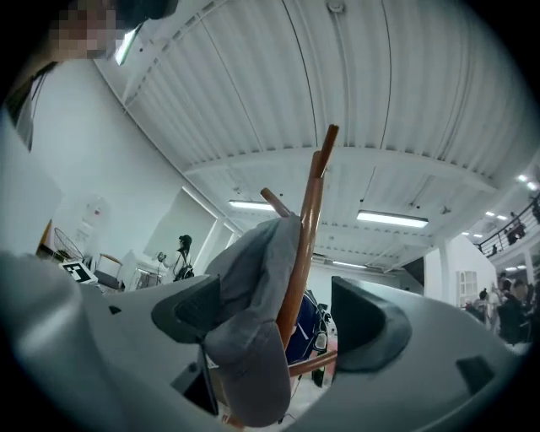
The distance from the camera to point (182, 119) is 1.44 metres.
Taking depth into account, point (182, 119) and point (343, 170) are 2.46 metres apart.
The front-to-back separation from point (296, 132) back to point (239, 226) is 3.11 metres.
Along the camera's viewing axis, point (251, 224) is 3.90 metres out.
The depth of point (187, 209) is 2.89 metres.
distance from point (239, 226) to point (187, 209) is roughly 1.89 metres
